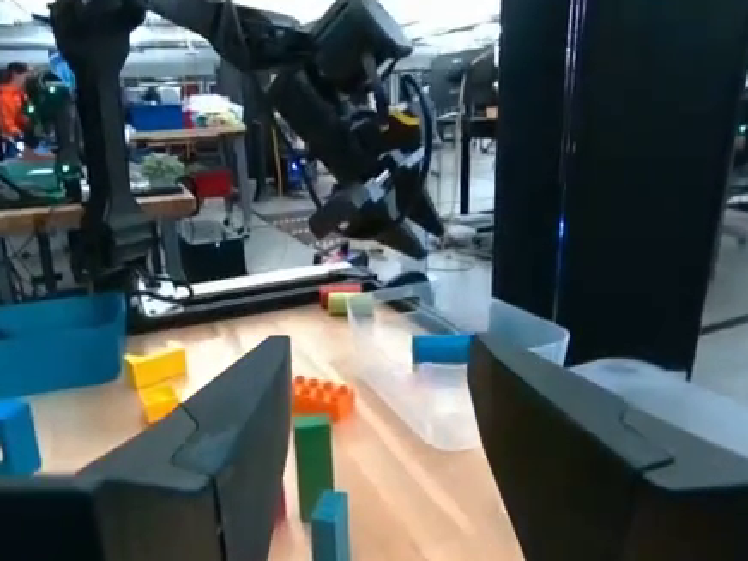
(1) How far across, left or right, is the blue block @ (331, 510) from the jaws (cm)?
Solution: left 0.7 cm
(2) From the end effector's own viewpoint, up or down to point at the blue block @ (331, 510)?
Solution: down
